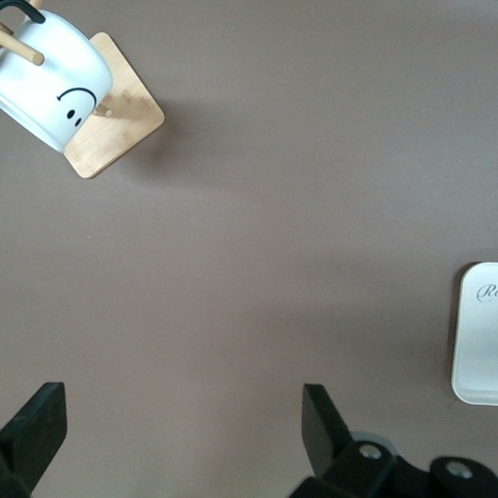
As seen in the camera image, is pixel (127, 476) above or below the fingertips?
below
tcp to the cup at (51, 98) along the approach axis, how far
17.9cm
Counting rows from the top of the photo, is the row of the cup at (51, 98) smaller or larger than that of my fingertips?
smaller
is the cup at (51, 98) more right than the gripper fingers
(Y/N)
N
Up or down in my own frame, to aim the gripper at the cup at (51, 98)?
up
